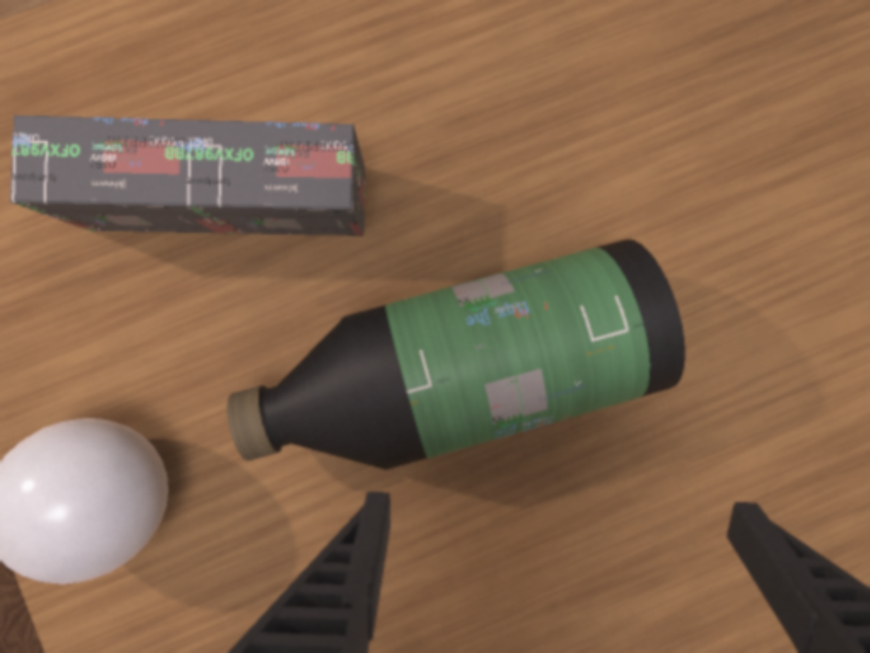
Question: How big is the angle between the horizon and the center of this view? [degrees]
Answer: 87°

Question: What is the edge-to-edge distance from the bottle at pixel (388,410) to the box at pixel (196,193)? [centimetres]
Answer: 3.8 centimetres

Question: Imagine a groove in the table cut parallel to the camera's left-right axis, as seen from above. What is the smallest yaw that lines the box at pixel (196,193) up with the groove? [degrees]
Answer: 1°

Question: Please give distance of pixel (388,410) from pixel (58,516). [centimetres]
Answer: 12.8 centimetres

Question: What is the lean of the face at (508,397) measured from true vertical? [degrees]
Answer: 63°

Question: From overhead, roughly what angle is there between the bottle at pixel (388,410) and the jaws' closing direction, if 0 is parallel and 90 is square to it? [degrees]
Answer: 17°

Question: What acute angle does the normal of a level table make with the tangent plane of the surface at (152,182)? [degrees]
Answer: 90°

